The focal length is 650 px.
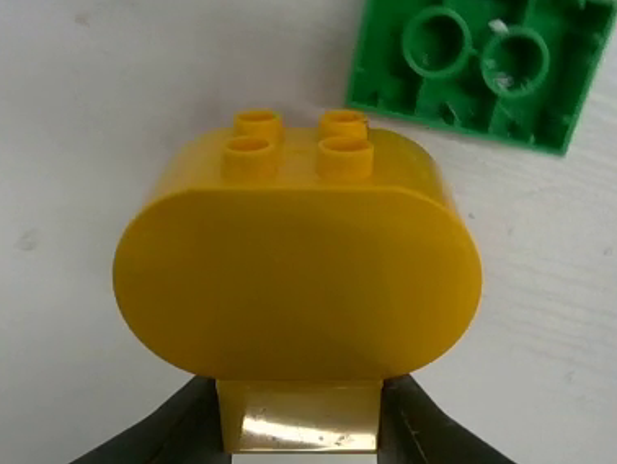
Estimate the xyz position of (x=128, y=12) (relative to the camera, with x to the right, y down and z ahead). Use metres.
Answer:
(-0.041, -0.050, 0.154)

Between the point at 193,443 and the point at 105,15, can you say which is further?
the point at 105,15

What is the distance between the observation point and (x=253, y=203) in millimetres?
105

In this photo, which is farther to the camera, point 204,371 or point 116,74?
point 116,74

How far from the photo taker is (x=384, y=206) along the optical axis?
10.5 centimetres

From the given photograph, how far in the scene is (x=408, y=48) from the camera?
130 mm

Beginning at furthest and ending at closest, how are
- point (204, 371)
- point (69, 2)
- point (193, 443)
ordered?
point (69, 2) > point (204, 371) > point (193, 443)

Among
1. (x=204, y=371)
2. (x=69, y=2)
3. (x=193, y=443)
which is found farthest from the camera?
(x=69, y=2)

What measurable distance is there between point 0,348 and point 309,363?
0.116 metres

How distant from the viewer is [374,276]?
11.1 centimetres

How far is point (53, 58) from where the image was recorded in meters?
0.159

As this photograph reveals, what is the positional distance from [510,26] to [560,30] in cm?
1.0

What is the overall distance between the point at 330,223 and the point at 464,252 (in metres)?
0.023

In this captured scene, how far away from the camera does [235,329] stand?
0.116m

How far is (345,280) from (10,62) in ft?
0.341

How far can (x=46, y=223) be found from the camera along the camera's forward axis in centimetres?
17.4

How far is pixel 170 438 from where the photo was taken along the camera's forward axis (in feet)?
0.310

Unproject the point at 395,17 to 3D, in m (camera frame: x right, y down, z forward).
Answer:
(0.017, -0.042, 0.131)

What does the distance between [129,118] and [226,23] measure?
0.109 ft

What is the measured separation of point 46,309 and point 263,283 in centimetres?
9.9

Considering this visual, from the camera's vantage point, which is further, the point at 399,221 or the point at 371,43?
the point at 371,43

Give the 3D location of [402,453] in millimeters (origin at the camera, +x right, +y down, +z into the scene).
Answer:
(14, 32, 91)

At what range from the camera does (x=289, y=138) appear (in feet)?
0.421
